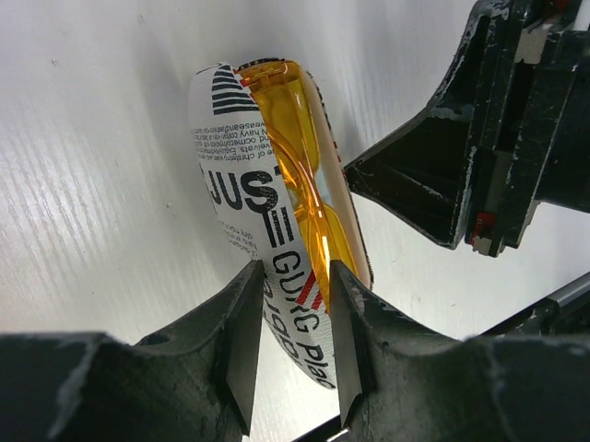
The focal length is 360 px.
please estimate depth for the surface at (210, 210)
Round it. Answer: 20 centimeters.
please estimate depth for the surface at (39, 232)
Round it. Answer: 17 centimeters.
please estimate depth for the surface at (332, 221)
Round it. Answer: 19 centimeters.
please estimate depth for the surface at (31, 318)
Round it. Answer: 17 centimeters.
